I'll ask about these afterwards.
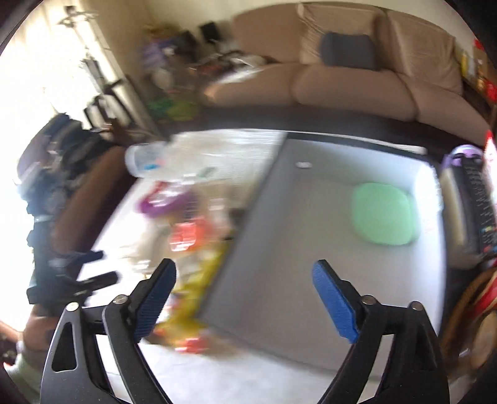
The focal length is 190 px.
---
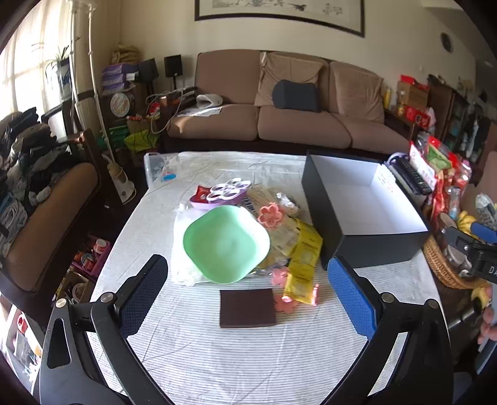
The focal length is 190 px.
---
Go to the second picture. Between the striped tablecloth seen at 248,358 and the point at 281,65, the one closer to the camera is the striped tablecloth seen at 248,358.
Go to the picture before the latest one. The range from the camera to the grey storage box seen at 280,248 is 32.1cm.
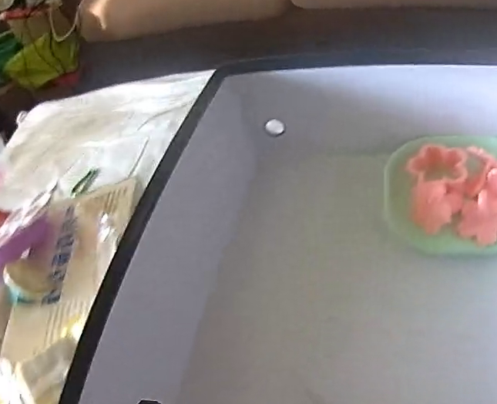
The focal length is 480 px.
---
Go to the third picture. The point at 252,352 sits 33.8cm from the camera.
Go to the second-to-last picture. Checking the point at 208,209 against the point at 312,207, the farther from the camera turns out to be the point at 312,207.
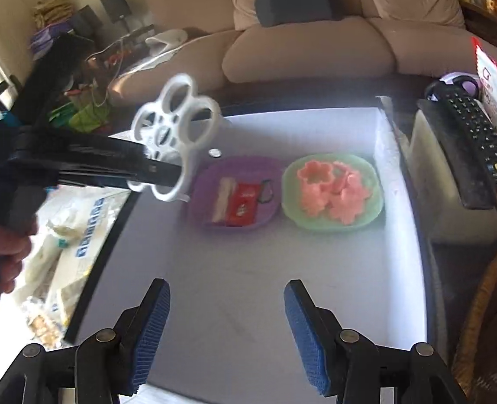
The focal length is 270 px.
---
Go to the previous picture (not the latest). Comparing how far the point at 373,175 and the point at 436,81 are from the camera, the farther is the point at 373,175.
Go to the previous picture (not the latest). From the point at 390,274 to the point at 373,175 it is 10.6cm.
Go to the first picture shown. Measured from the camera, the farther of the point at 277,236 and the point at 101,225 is the point at 101,225.
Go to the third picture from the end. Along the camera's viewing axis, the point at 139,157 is 134.1cm out.
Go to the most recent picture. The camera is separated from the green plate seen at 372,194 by 29.9cm.
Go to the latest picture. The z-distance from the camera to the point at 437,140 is 22.2cm.
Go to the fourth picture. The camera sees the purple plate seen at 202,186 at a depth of 37.7cm.
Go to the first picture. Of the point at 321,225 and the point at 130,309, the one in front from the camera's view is the point at 130,309.
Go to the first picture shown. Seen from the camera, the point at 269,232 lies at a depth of 33.8cm.
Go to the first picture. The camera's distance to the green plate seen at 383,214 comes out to 28.8cm.
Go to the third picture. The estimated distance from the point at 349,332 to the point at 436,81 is 21.0cm.
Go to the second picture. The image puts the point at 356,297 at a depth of 7.0cm.
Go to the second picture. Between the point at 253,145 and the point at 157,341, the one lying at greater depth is the point at 253,145.
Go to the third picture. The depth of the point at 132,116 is 61.9cm.
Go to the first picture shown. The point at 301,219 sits 34.3cm from the camera.
